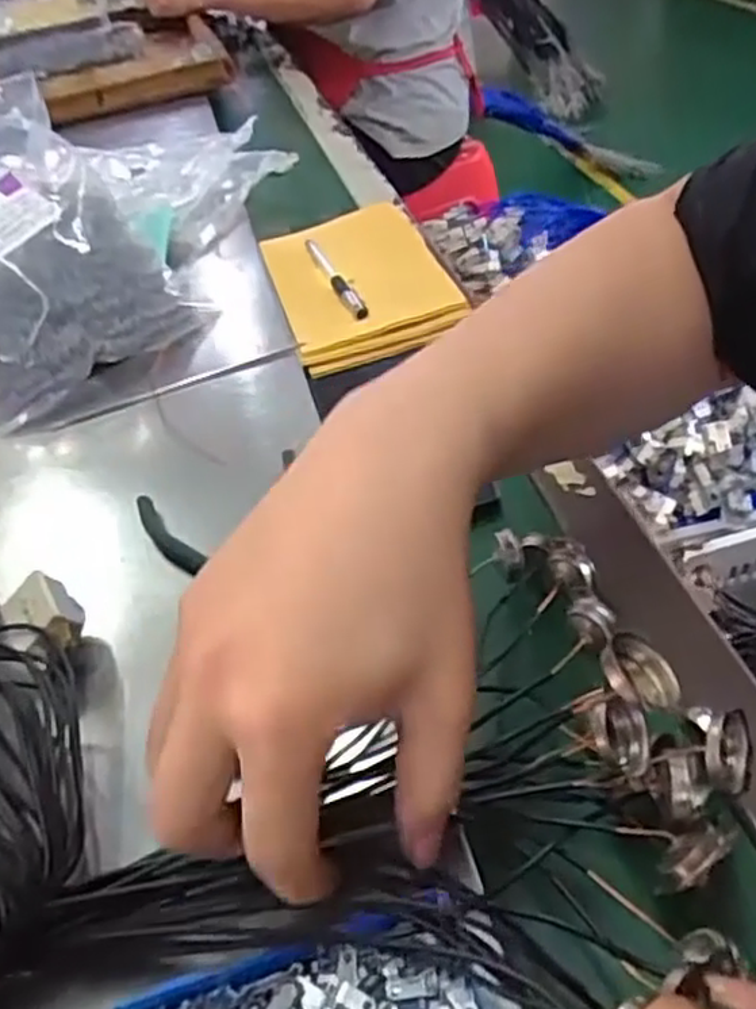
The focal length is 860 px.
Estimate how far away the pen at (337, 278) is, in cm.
67.5
